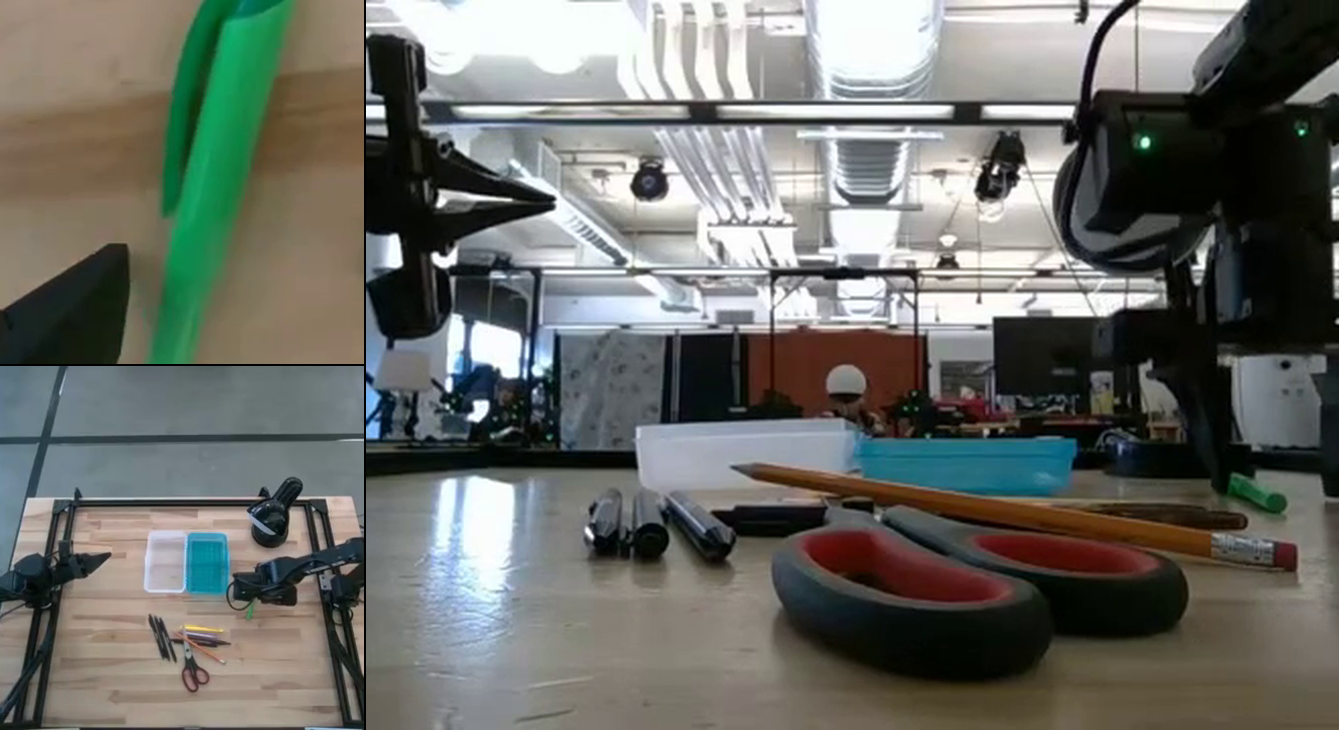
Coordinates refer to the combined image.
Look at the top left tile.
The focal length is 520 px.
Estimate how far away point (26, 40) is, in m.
0.10
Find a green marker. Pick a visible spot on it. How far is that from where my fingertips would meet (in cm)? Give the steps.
Where the fingertips would meet: pixel (269, 273), depth: about 10.9 cm
Green marker: pixel (226, 121), depth: about 9.6 cm
Ahead = object depth - fingertip depth = 9.6 - 10.9 = -1.3 cm
Right of the fingertips: about -0.9 cm
Down from the fingertips: about -3.0 cm
Straight-line distance = sqrt(ahead^2 + right^2 + down^2) = sqrt((-1.3)^2 + (-0.9)^2 + (-3.0)^2) = 3.4 cm
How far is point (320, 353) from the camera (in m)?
0.12
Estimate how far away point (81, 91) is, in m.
0.10
